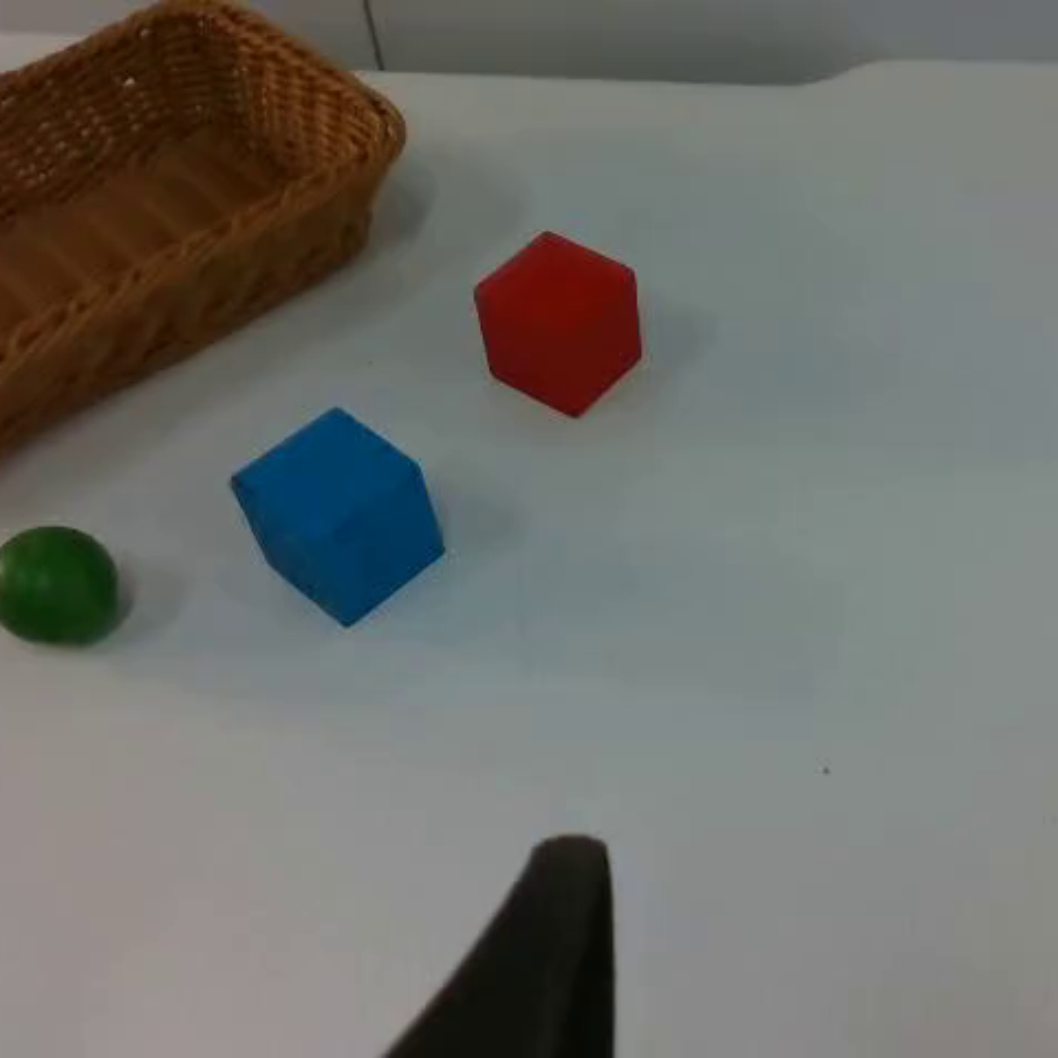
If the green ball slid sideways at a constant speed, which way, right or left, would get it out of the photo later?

right

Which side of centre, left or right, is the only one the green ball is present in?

left

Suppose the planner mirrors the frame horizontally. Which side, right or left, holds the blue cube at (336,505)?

right

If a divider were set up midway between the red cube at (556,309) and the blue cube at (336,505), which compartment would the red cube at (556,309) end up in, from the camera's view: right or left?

right

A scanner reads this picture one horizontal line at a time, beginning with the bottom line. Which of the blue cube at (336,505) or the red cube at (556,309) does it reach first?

the blue cube

